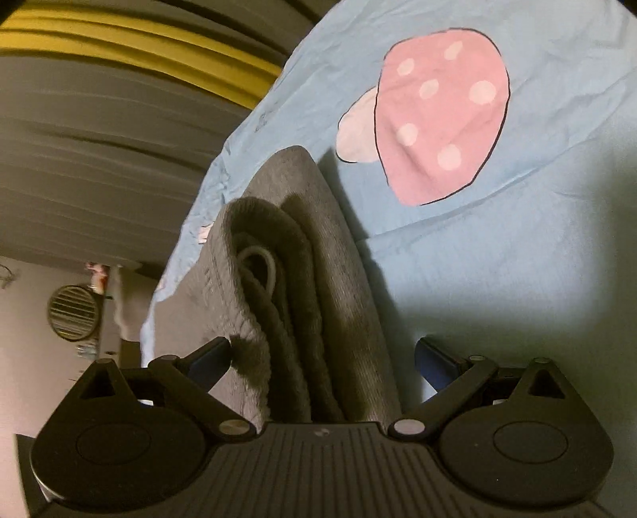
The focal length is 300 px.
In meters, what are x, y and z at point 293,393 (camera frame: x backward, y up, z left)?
(-0.123, -0.053, 0.013)

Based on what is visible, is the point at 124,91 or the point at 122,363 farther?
the point at 122,363

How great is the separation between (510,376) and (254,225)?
14.8 cm

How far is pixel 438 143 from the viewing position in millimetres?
137

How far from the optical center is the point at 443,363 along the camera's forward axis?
0.10m

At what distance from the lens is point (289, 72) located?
0.34 metres

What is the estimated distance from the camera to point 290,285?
17.3 centimetres

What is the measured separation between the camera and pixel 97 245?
4.563 ft

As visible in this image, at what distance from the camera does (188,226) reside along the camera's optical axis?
569 mm

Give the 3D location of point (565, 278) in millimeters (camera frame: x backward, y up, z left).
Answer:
(-81, -2, -88)

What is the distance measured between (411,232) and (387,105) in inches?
3.61

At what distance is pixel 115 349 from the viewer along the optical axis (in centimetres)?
144.3

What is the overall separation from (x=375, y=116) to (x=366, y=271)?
107 mm

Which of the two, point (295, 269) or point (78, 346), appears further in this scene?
point (78, 346)

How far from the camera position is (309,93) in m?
0.27

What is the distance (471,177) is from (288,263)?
113 mm

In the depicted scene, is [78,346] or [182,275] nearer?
[182,275]

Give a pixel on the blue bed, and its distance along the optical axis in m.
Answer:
(518, 279), 0.098 m
